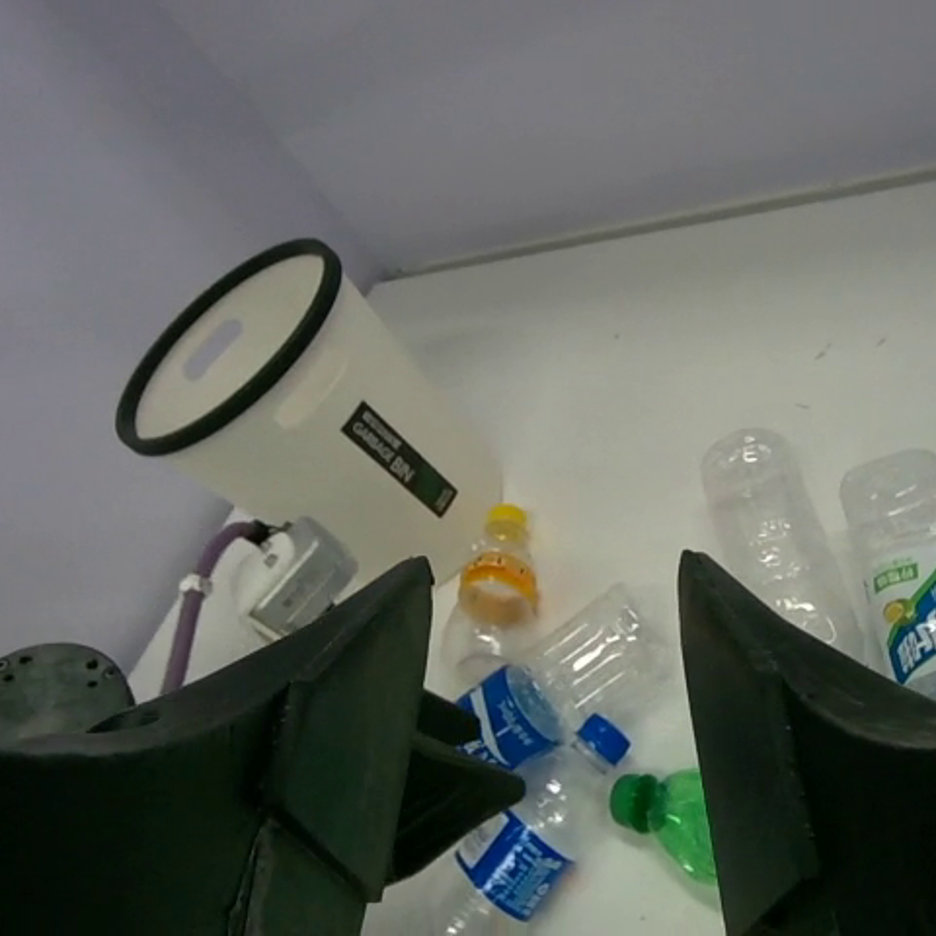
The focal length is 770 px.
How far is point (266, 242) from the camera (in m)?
0.929
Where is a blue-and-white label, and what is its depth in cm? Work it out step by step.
Position in the image: (506, 858)
Edge pixels: (485, 894), (536, 833)
Apparent size = sqrt((536 - 485)^2 + (894 - 833)^2) = 80 px
Actual size: about 4.1 cm
Distance = focal length * actual size / apparent size = 770 * 4.1 / 80 = 39.5 cm
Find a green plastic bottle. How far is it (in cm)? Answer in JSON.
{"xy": [665, 808], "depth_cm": 42.1}
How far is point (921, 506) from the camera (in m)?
0.411
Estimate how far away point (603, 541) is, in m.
0.587
